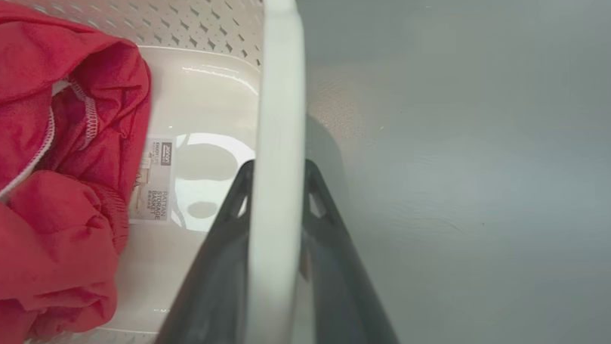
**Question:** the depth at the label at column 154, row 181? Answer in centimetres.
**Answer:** About 21.9 centimetres from the camera.

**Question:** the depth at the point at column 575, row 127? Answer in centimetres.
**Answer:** About 22.4 centimetres from the camera.

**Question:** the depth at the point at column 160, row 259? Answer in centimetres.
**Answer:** About 21.6 centimetres from the camera.

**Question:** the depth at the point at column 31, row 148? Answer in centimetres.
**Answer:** About 17.8 centimetres from the camera.

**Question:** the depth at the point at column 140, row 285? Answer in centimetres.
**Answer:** About 21.4 centimetres from the camera.

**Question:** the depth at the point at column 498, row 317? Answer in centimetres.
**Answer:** About 22.3 centimetres from the camera.

